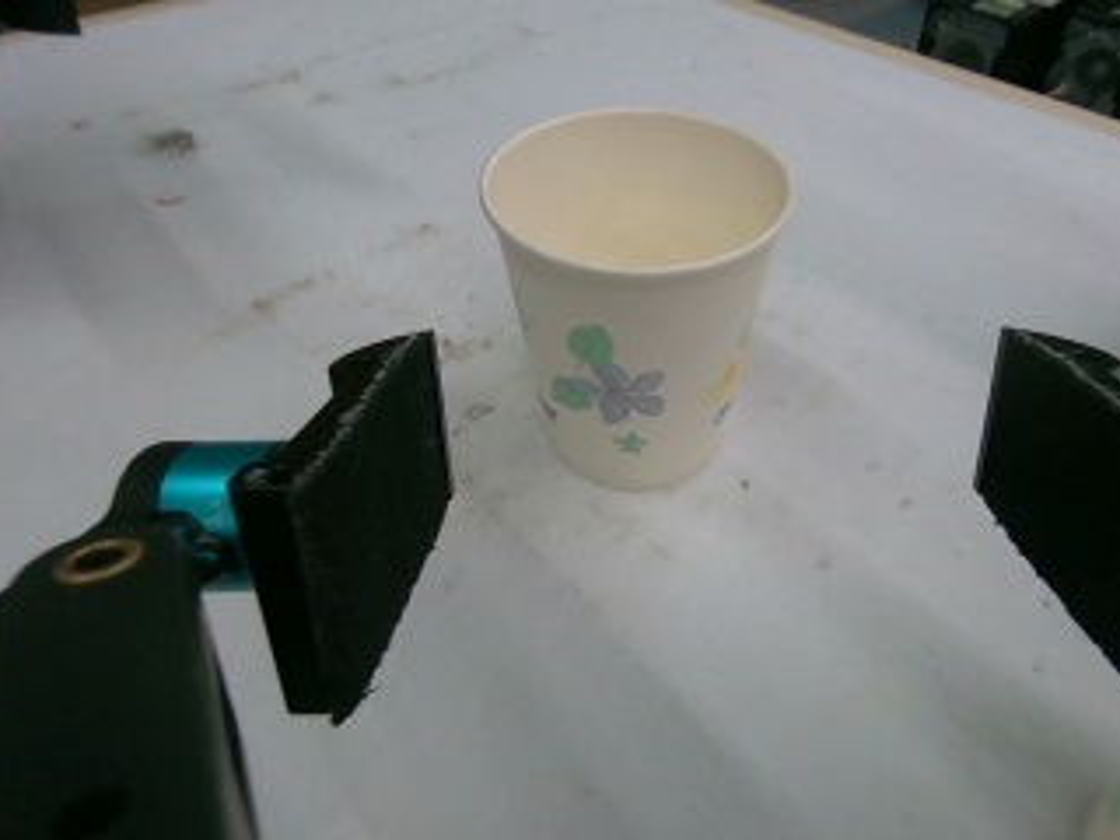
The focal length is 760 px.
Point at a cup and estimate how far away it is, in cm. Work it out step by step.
Position in the image: (635, 201)
Opposite edges: (612, 110), (713, 456)
Apparent span = sqrt((713 - 612)^2 + (456 - 110)^2) = 360 px
True span: about 9.6 cm
Distance from the camera = focal length * true span / apparent span = 760 * 9.6 / 360 = 20.3 cm
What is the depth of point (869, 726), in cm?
16.8
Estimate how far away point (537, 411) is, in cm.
23.2
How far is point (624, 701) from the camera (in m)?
0.17
